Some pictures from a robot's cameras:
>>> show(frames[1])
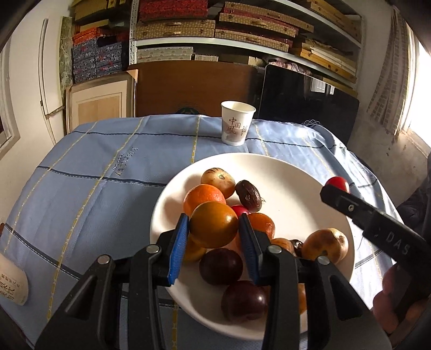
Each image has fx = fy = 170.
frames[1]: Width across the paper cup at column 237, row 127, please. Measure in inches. about 2.4 inches
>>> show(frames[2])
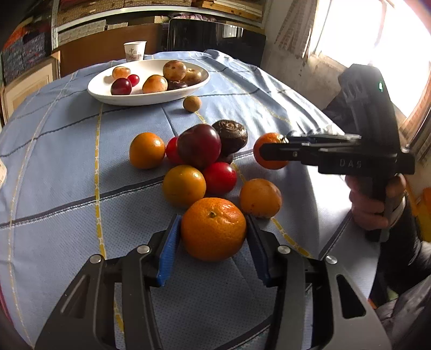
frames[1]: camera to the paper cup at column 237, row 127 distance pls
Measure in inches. about 12.7 inches
